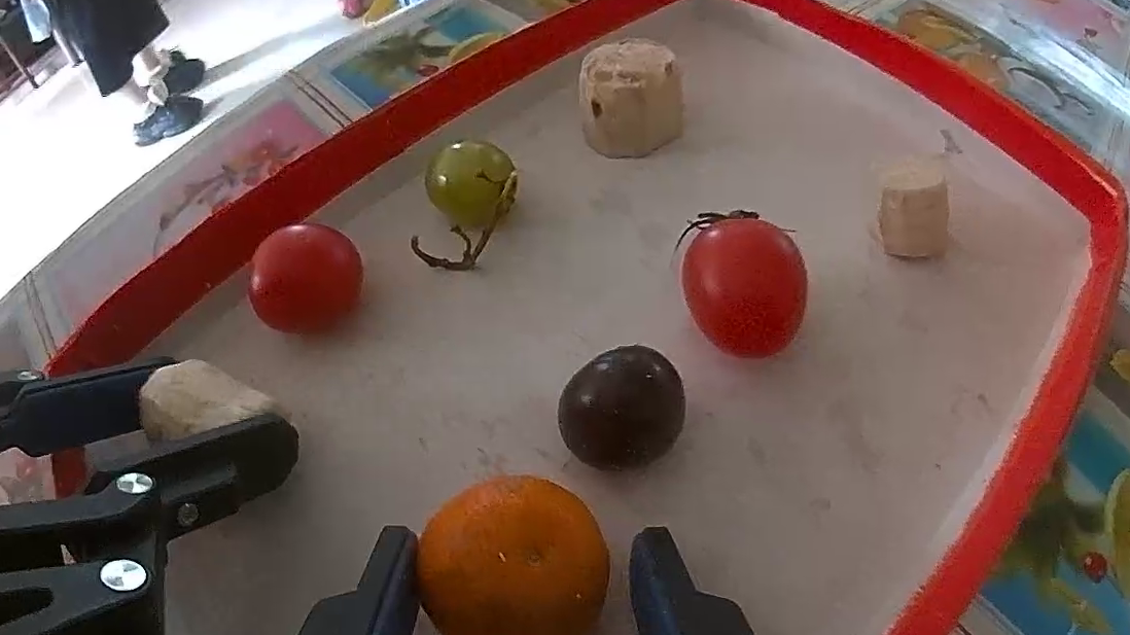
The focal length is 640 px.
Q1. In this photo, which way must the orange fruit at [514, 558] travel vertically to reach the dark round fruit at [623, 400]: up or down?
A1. Up.

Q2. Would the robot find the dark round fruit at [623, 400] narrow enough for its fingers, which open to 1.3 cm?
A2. No.

